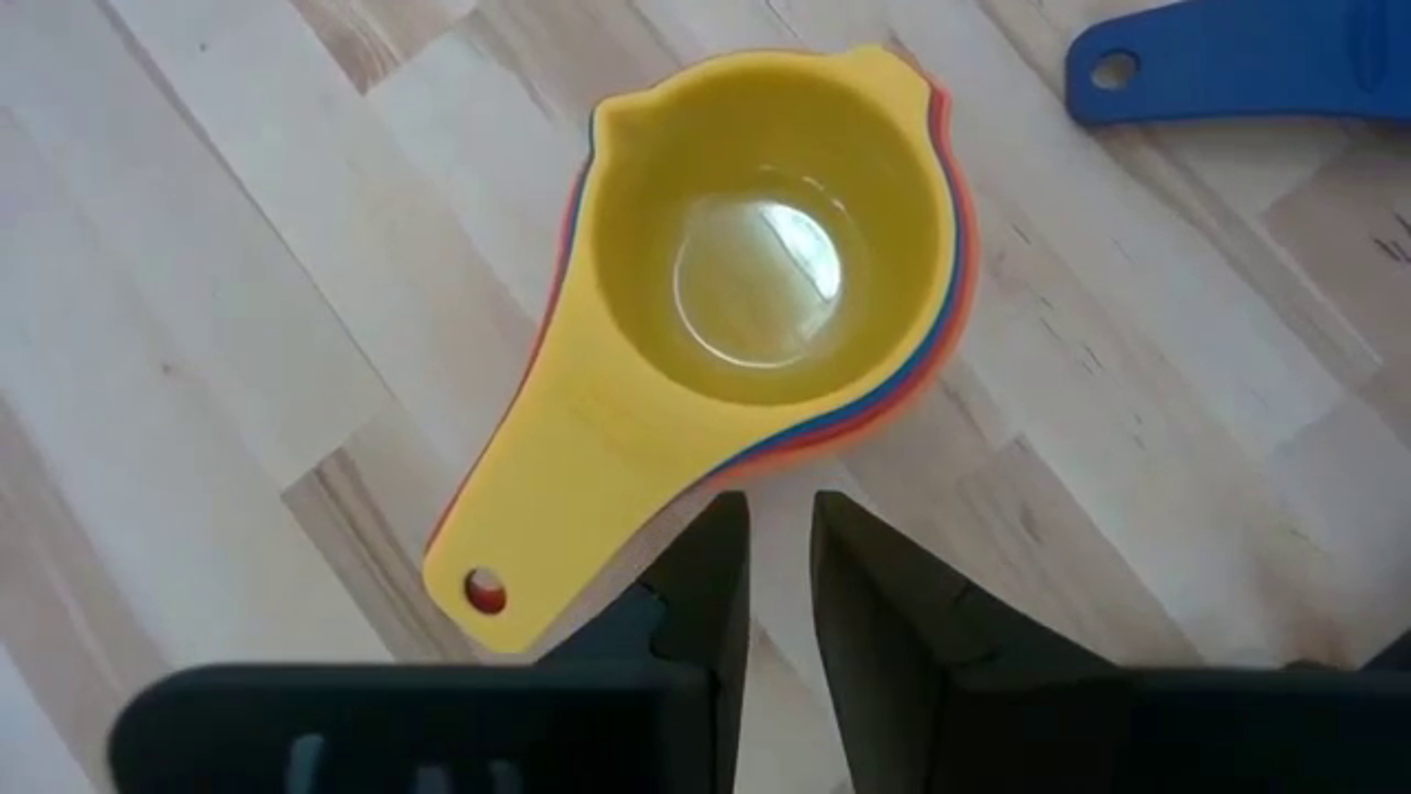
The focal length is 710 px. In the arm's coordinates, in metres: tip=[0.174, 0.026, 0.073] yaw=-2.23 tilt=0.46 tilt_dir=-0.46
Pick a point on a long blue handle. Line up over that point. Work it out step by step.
Long blue handle: pixel (1237, 56)
Going straight down, the gripper lands at: (785, 497)
Offset right in the image ≈ 0.118 m
Offset up in the image ≈ 0.114 m
Image right, in the arm's axes = (cos(yaw), sin(yaw)) = (cos(-2.23), sin(-2.23)) = (-0.612, -0.790)
Image up, in the arm's axes = (-sin(yaw), cos(yaw)) = (0.790, -0.612)
Move = offset right * image right + offset up * image up = 0.118 * (-0.612, -0.790) + 0.114 * (0.790, -0.612) = (0.018, -0.163) m
Target = tip + move = (0.174, 0.026) + (0.018, -0.163) = (0.192, -0.137) m
Length of the move = sqrt(0.018^2 + (-0.163)^2) = 0.164 m
Lined up to begin with (within 0.02 m)? 0.164 >= 0.02, so no
